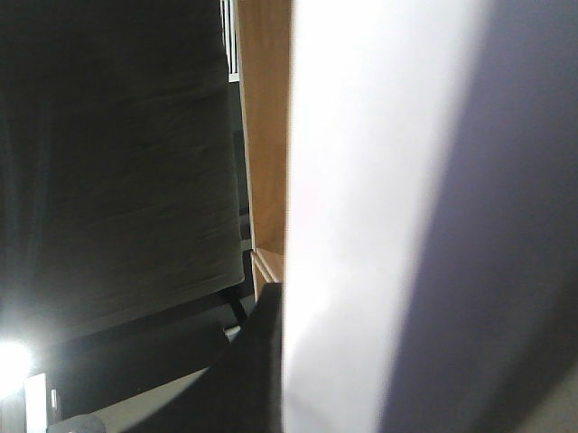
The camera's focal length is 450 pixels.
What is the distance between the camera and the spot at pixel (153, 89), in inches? Somewhere near 34.3 inches.
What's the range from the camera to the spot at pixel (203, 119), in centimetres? I'd say 93.3 centimetres.
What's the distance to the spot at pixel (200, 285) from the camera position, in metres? Somewhere near 1.104 metres.
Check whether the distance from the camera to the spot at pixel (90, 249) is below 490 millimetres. No.
